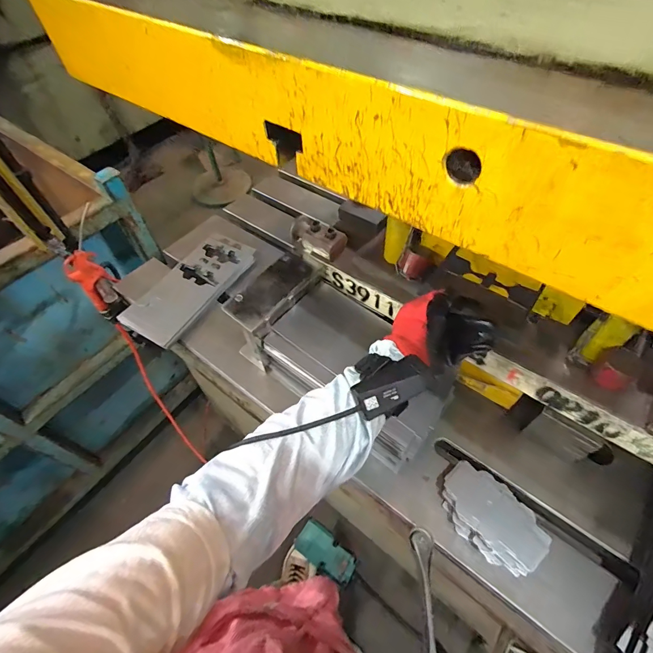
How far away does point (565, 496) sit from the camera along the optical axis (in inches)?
20.65

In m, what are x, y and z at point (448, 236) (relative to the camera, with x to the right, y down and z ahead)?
(0.086, -0.063, 0.263)

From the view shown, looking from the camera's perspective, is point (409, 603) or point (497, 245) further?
point (409, 603)

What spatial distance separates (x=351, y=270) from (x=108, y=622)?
1.644ft

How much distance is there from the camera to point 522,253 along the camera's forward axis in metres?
0.234

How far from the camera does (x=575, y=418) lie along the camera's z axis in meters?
0.479

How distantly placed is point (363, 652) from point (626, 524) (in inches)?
38.26

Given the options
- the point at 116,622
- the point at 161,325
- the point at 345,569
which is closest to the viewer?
the point at 116,622

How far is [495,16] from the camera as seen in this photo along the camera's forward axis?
8.62 inches

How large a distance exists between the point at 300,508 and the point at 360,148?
0.982 feet

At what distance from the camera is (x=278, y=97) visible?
0.898ft

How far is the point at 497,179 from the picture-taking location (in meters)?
0.214

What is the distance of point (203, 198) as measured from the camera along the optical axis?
2629 mm

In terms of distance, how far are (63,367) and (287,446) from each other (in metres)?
1.086

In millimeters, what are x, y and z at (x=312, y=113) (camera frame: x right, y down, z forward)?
(-10, -152, 267)

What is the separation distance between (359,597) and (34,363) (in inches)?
47.44

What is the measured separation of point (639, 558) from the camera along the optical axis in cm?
45.7

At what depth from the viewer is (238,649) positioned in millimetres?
405

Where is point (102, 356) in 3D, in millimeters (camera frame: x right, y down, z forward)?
(-696, 94, 1164)

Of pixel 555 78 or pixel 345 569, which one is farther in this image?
pixel 345 569

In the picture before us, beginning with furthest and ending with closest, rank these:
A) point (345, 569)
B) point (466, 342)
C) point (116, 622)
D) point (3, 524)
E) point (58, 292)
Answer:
point (3, 524) > point (345, 569) > point (58, 292) > point (466, 342) > point (116, 622)

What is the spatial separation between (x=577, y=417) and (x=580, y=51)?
0.418 m

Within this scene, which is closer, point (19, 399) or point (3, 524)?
point (19, 399)
